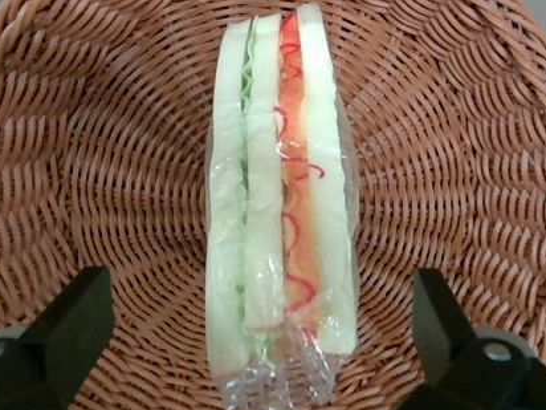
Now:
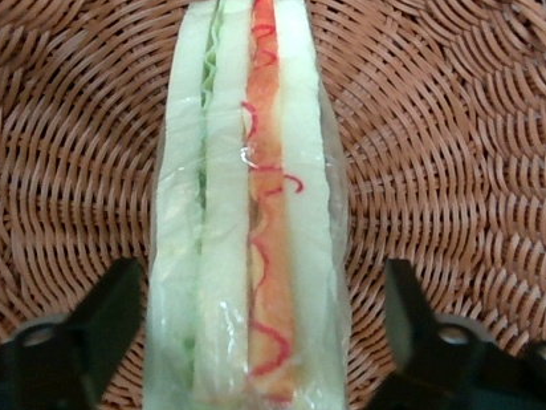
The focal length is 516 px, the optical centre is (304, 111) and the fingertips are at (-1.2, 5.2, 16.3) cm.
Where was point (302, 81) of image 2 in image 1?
[323, 90]
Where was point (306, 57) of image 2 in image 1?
[326, 71]
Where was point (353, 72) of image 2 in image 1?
[362, 82]
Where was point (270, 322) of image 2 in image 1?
[300, 273]
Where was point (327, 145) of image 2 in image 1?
[342, 141]
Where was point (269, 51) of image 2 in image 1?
[295, 65]
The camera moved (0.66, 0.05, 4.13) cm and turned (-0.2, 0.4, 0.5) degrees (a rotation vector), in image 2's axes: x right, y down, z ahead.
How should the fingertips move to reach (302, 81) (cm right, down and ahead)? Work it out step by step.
Same point in image 1: (323, 90)
Lens distortion: small
Corrected for the turn = (323, 90) rotated by (0.2, -0.4, -0.5) degrees = (319, 88)
Shift in x = 319 - 302 = 17 px
Pixels from centre = 319 - 304 = 15 px
Depth = (focal length · move right - pixels from centre · move ahead) / shift = (516 · 0.66 - 15 · 4.13) / 17 = (340.56 - 61.95) / 17 = 278.61 / 17 = 16.4 cm
Right of the camera = (x - centre x) · depth / focal length = (302 - 304) · 16.4 / 516 = -0.1 cm
Down from the camera = (y - centre y) · depth / focal length = (81 - 111) · 16.4 / 516 = -1.0 cm
Offset = (right, down, depth) - fingertips = (-0.1, -1.0, 16.4) - (-1.2, 5.2, 16.3) = (1.1, -6.2, 0.1) cm
Is that point where the fingertips would close? no
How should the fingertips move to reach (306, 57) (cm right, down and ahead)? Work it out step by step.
Same point in image 1: (326, 71)
Lens distortion: small
Corrected for the turn = (326, 71) rotated by (0.2, -0.4, -0.5) degrees = (322, 69)
Shift in x = 322 - 306 = 16 px
Pixels from centre = 322 - 304 = 18 px
Depth = (focal length · move right - pixels from centre · move ahead) / shift = (516 · 0.66 - 18 · 4.13) / 16 = (340.56 - 74.34) / 16 = 266.22 / 16 = 16.6 cm
Right of the camera = (x - centre x) · depth / focal length = (306 - 304) · 16.6 / 516 = 0.1 cm
Down from the camera = (y - centre y) · depth / focal length = (57 - 111) · 16.6 / 516 = -1.7 cm
Offset = (right, down, depth) - fingertips = (0.1, -1.7, 16.6) - (-1.2, 5.2, 16.3) = (1.3, -6.9, 0.3) cm
Is that point where the fingertips would close? no
